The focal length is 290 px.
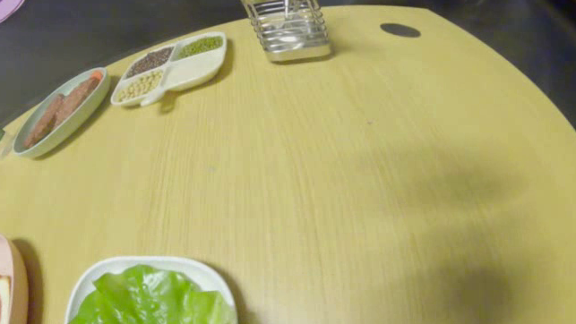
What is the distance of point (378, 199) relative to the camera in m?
0.193

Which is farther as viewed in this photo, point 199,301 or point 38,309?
point 38,309

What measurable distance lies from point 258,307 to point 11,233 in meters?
0.345

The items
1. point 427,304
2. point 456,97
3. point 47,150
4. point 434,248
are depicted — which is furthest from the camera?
point 47,150

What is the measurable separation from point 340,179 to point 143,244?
0.158 metres

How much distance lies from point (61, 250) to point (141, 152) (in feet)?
0.455

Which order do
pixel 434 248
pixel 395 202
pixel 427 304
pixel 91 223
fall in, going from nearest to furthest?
pixel 427 304
pixel 434 248
pixel 395 202
pixel 91 223

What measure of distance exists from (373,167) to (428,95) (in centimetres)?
13.1

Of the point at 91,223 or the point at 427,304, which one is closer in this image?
the point at 427,304

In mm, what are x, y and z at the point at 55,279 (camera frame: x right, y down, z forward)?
(-210, 110, 184)

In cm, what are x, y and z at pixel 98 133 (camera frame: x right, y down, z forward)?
(-23.5, -5.7, 32.3)

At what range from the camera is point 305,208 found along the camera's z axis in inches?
7.71

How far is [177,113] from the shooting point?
30.6 cm

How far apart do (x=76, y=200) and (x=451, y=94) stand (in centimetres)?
41.0

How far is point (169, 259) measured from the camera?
6.46 inches

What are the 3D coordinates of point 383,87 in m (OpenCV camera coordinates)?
(0.098, -0.091, 0.282)

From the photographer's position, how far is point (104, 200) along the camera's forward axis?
0.776 feet

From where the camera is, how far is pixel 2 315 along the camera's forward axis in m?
0.143

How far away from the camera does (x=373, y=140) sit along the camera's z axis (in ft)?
0.760

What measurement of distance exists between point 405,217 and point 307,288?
8.3cm

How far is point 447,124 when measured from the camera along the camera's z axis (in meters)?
0.236

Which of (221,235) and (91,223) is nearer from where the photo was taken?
(221,235)

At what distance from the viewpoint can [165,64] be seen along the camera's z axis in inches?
14.46
